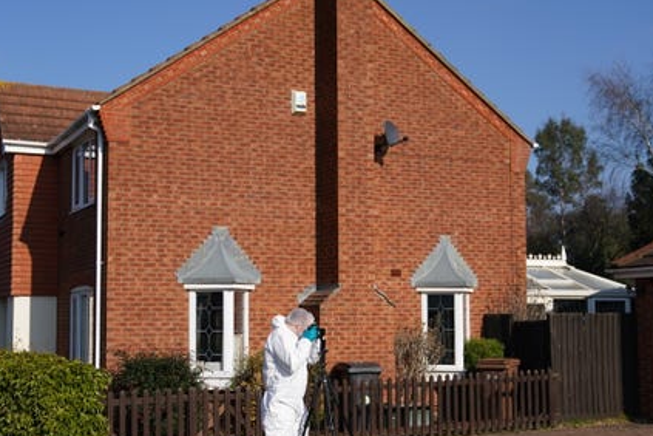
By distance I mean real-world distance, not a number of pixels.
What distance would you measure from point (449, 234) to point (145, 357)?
6.88 metres

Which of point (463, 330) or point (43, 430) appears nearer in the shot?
point (43, 430)

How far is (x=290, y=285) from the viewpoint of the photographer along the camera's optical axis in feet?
54.2

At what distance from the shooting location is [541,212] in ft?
179

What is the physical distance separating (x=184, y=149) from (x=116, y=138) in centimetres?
122

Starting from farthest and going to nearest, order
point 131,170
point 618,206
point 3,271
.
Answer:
1. point 618,206
2. point 3,271
3. point 131,170

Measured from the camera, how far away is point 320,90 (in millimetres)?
17006

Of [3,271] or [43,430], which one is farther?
[3,271]

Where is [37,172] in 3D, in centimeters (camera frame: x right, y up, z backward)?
(-584, 92, -1863)

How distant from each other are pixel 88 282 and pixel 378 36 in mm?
7020

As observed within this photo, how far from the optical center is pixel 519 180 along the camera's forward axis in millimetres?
18751

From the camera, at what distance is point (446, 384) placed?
13.8 m

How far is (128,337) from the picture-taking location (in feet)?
49.5

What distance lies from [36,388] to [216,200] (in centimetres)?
599

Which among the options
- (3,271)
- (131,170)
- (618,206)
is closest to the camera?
(131,170)

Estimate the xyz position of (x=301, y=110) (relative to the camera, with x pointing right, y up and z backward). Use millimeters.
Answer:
(-453, 1958, -16957)

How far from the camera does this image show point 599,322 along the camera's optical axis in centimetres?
1563

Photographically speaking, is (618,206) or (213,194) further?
(618,206)

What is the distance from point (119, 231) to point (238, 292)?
2.36 metres

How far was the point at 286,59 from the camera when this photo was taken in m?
16.9

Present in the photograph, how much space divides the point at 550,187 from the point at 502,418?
4186 centimetres

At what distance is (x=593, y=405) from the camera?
50.0 ft

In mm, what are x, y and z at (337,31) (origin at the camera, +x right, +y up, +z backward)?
(188, 3291, -16491)
